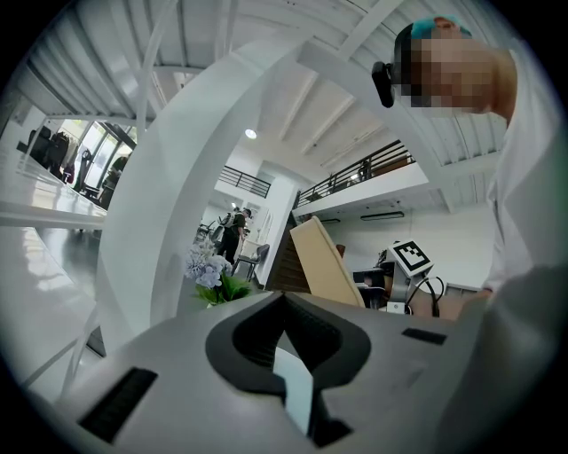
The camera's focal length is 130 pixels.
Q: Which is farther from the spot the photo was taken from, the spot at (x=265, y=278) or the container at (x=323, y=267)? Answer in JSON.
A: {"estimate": "spot at (x=265, y=278)"}
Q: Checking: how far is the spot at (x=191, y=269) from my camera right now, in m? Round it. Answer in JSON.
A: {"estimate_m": 0.27}
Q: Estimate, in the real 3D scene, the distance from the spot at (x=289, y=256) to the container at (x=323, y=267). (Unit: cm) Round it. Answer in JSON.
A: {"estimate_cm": 337}
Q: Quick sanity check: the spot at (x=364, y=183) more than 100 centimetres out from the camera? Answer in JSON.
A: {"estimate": true}
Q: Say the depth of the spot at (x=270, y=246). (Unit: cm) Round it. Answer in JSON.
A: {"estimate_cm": 254}
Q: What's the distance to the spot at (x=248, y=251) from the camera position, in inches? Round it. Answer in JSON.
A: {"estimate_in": 109}
